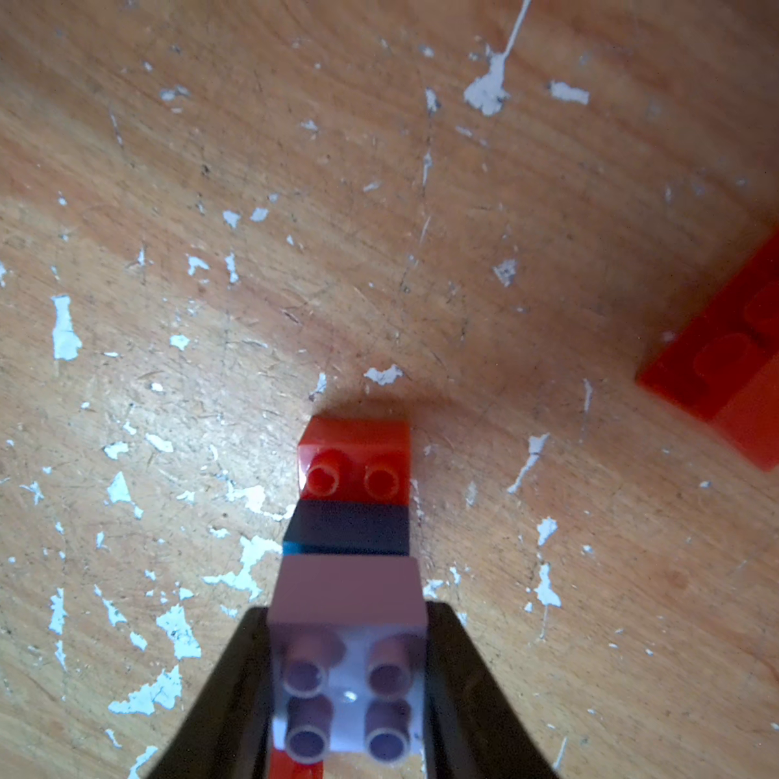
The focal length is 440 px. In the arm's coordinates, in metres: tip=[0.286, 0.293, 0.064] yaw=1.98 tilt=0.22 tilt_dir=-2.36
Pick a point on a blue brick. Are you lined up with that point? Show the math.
Blue brick: at (345, 529)
Where the gripper would land: (352, 629)
Error right in the picture ~ -0.004 m
Error up in the picture ~ 0.011 m
Picture right, in the arm's axes = (cos(yaw), sin(yaw)) = (cos(1.98), sin(1.98)) = (-0.398, 0.917)
Picture up, in the arm's axes = (-sin(yaw), cos(yaw)) = (-0.917, -0.398)
Move = error right * picture right + error up * picture up = -0.004 * (-0.398, 0.917) + 0.011 * (-0.917, -0.398) = (-0.008, -0.008) m
New position = tip + move = (0.286, 0.293) + (-0.008, -0.008) = (0.278, 0.285) m
Length of the move = sqrt((-0.008)**2 + (-0.008)**2) = 0.011 m
Lined up (within 0.02 m)? 0.011 < 0.02, so yes
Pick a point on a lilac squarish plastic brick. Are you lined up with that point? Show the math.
Lilac squarish plastic brick: at (350, 593)
Where the gripper would land: (352, 629)
Error right in the picture ~ -0.001 m
Error up in the picture ~ 0.011 m
Picture right, in the arm's axes = (cos(yaw), sin(yaw)) = (cos(1.98), sin(1.98)) = (-0.398, 0.917)
Picture up, in the arm's axes = (-sin(yaw), cos(yaw)) = (-0.917, -0.398)
Move = error right * picture right + error up * picture up = -0.001 * (-0.398, 0.917) + 0.011 * (-0.917, -0.398) = (-0.010, -0.005) m
New position = tip + move = (0.286, 0.293) + (-0.010, -0.005) = (0.276, 0.288) m
Length of the move = sqrt((-0.010)**2 + (-0.005)**2) = 0.011 m
Lined up (within 0.02 m)? 0.011 < 0.02, so yes
